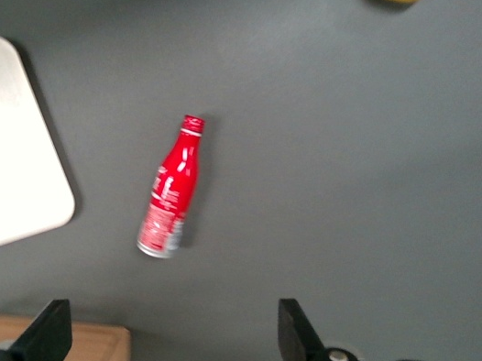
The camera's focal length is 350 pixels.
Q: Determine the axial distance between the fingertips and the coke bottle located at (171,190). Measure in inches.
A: 11.0 inches ahead.
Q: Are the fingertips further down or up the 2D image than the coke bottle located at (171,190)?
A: The fingertips are further down in the 2D image.
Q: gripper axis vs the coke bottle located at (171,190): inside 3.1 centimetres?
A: Yes.
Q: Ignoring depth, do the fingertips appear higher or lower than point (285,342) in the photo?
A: In the photo, the fingertips appear higher than point (285,342).
